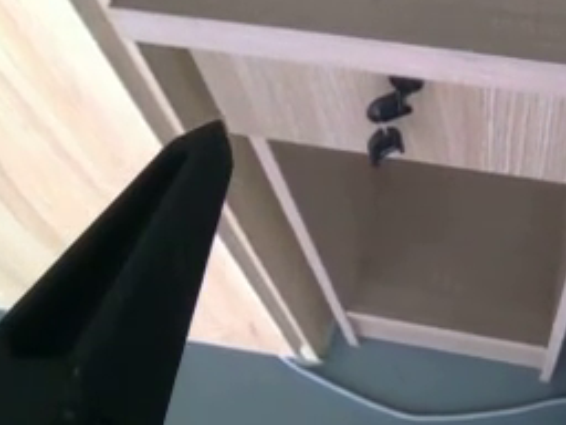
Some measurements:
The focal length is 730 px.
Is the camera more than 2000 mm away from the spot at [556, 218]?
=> Nope.
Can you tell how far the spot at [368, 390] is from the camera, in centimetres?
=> Looks like 106.5 cm.
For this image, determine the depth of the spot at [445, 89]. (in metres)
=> Around 0.454 m.
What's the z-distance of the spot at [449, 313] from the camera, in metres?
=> Depth: 0.961 m.
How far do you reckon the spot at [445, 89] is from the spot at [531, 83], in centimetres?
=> Around 6.8 cm, point to point.
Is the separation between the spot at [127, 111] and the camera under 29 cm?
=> Nope.
